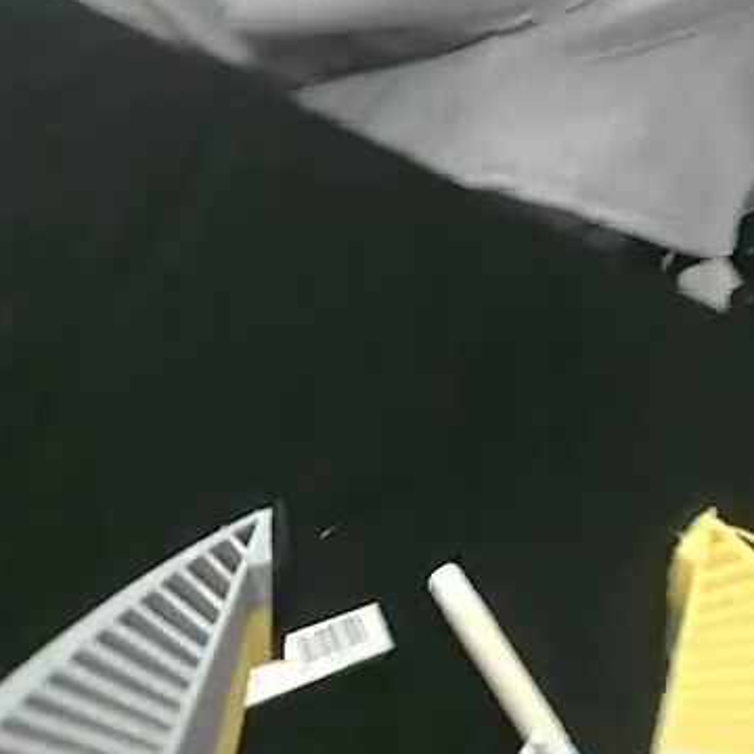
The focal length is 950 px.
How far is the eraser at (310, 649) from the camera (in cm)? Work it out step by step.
Real size ≈ 1.7 cm
Edge pixels: (302, 628), (322, 678)
Apparent size = √((322 − 302)² + (678 − 628)²) = 54 px
Distance from the camera = focal length × real size ÷ apparent size = 950 × 1.7 ÷ 54 = 29.9 cm
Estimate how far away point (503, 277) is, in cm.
42.7
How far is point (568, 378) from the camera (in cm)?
41.3
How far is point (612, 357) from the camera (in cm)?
42.8
